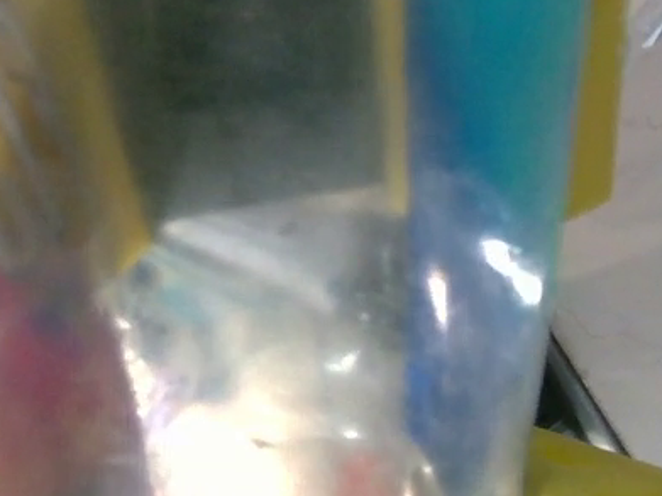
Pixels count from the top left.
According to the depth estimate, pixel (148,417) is 6.1 cm from the camera.
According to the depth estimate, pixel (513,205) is 6.2 cm from the camera.
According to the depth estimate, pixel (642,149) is 50.2 cm from the camera.
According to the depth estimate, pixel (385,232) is 6.1 cm from the camera.
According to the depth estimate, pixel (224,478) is 6.4 cm from the camera.
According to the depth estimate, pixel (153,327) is 6.0 cm from the camera.
